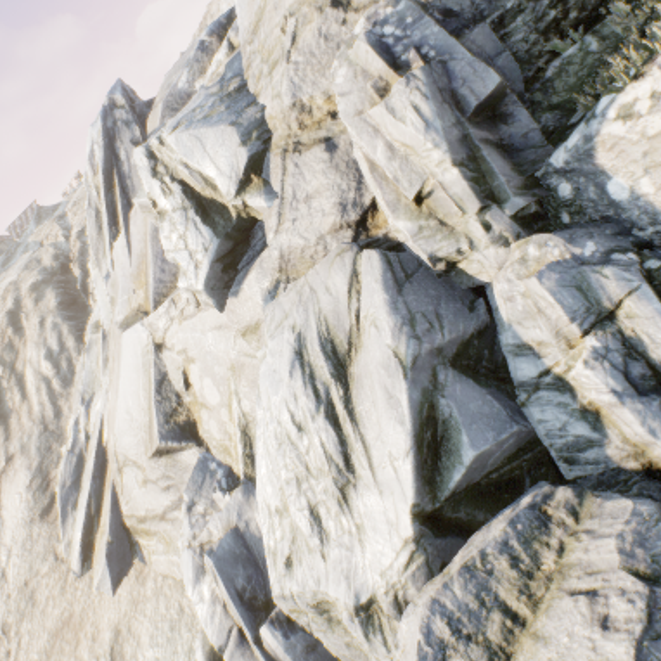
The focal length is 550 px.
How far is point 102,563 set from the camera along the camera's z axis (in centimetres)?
1742

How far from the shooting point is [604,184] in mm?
7272

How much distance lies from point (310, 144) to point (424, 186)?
12.2ft

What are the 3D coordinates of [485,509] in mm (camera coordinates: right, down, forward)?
(1980, 2325, 7922)

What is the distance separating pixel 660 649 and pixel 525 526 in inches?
75.7

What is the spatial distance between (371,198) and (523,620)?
21.3 feet

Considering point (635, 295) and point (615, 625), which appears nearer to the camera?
point (615, 625)

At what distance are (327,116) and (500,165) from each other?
428cm

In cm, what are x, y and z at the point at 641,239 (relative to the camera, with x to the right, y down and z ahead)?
(369, -114, 716)

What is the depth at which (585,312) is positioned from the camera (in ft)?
22.6

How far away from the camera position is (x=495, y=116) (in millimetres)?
7881

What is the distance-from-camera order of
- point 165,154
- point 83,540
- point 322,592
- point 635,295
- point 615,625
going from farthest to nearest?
point 83,540
point 165,154
point 322,592
point 635,295
point 615,625

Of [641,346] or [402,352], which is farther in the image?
[402,352]

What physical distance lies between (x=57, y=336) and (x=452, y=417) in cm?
2550

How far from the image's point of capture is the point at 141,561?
16.8 m

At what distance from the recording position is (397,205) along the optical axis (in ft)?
28.1

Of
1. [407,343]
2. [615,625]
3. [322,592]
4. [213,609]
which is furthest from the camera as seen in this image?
[213,609]

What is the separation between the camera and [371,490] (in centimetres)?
827

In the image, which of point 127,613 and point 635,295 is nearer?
point 635,295

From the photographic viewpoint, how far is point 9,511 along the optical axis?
22.8 meters

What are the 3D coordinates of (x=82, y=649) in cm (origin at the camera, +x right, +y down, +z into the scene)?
(-727, 917, 1612)

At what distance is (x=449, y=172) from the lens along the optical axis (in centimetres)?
762

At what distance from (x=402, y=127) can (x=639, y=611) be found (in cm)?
592
